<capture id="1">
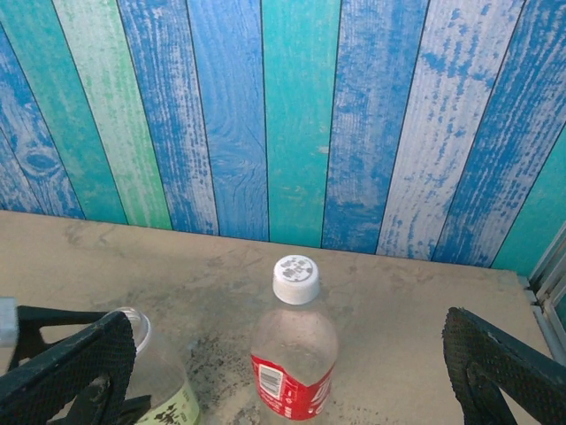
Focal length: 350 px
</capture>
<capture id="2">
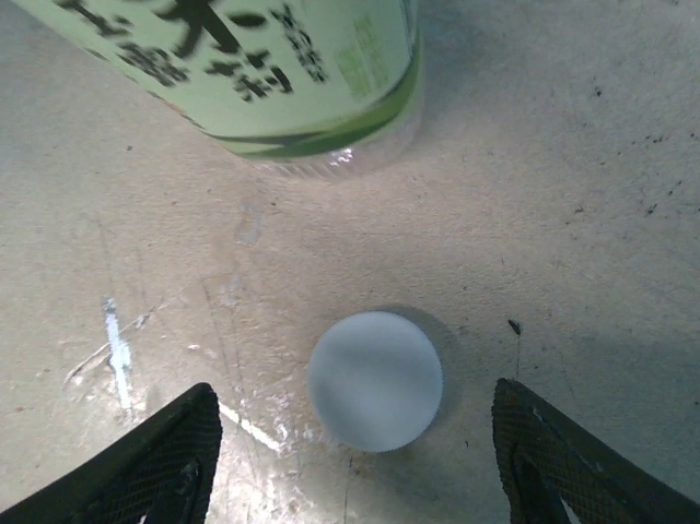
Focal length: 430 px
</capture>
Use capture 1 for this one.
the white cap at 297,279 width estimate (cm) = 3.1
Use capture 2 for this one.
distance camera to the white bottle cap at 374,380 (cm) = 12.5
